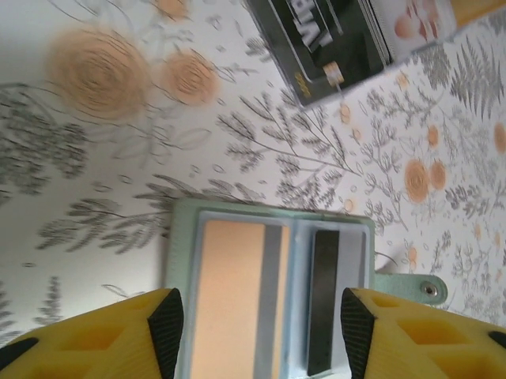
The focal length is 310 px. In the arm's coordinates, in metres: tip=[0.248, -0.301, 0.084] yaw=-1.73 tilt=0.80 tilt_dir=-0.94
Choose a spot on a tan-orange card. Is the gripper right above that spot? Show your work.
Tan-orange card: at (229, 300)
Going straight down, the gripper lands at: (185, 273)
Offset right in the image ≈ 0.024 m
Offset up in the image ≈ -0.015 m
Image right, in the arm's axes = (cos(yaw), sin(yaw)) = (cos(-1.73), sin(-1.73)) = (-0.159, -0.987)
Image up, in the arm's axes = (-sin(yaw), cos(yaw)) = (0.987, -0.159)
Move = offset right × image right + offset up × image up = 0.024 × (-0.159, -0.987) + (-0.015) × (0.987, -0.159) = (-0.019, -0.021) m
New position = tip + move = (0.248, -0.301) + (-0.019, -0.021) = (0.229, -0.322) m
Length of the move = √((-0.019)² + (-0.021)²) = 0.028 m
Lined up (within 0.02 m)? 0.028 ≥ 0.02, so no
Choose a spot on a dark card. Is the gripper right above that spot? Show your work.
Dark card: at (322, 304)
Going straight down, the gripper lands at: (185, 273)
Offset right in the image ≈ 0.087 m
Offset up in the image ≈ -0.029 m
Image right, in the arm's axes = (cos(yaw), sin(yaw)) = (cos(-1.73), sin(-1.73)) = (-0.159, -0.987)
Image up, in the arm's axes = (-sin(yaw), cos(yaw)) = (0.987, -0.159)
Move = offset right × image right + offset up × image up = 0.087 × (-0.159, -0.987) + (-0.029) × (0.987, -0.159) = (-0.042, -0.081) m
New position = tip + move = (0.248, -0.301) + (-0.042, -0.081) = (0.206, -0.382) m
Length of the move = √((-0.042)² + (-0.081)²) = 0.091 m
Lined up (within 0.02 m)? 0.091 ≥ 0.02, so no
